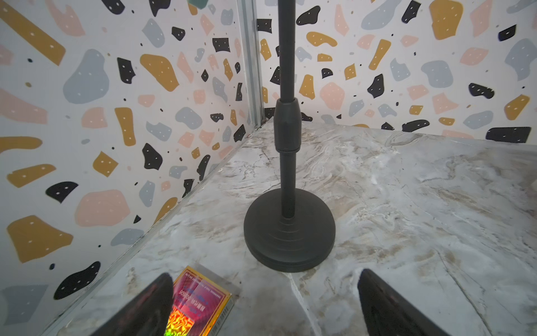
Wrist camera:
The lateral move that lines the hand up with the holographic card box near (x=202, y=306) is 5.5 cm to the left.
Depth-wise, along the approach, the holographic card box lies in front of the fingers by 4.2 cm.
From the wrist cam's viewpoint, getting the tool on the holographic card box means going down.
